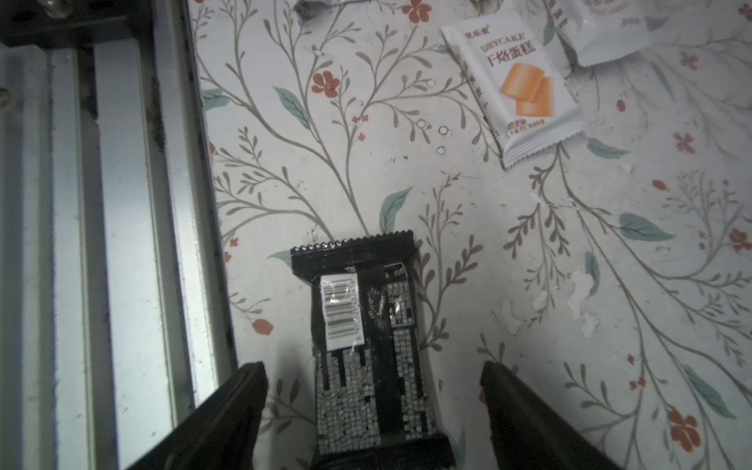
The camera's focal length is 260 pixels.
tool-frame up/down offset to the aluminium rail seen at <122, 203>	up by 4 cm
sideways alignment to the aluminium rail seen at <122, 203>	left by 12 cm
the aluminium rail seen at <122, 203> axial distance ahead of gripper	5 cm
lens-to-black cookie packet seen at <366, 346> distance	11 cm
